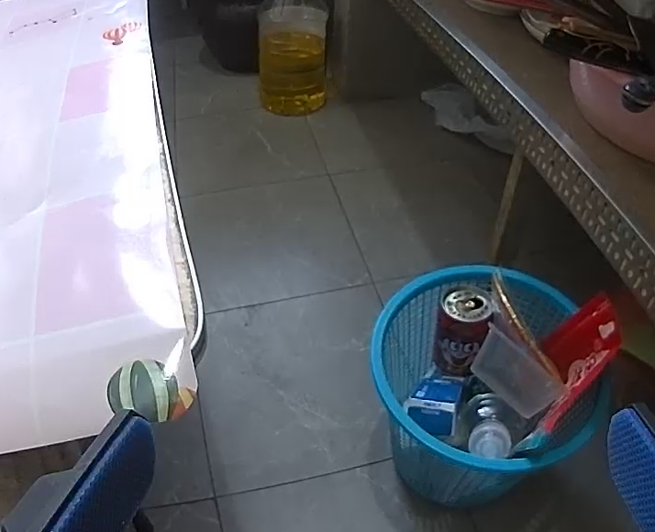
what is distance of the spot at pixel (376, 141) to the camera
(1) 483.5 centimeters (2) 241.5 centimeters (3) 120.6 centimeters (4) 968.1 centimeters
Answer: 3
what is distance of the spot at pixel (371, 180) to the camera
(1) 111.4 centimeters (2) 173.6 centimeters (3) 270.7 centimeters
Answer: 1
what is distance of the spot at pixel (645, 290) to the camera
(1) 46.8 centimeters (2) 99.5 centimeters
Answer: 1
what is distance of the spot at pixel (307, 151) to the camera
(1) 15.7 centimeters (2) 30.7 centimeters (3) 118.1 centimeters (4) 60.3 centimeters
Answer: 3
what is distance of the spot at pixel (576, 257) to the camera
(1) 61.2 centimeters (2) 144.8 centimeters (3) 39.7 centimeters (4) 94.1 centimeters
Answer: 4
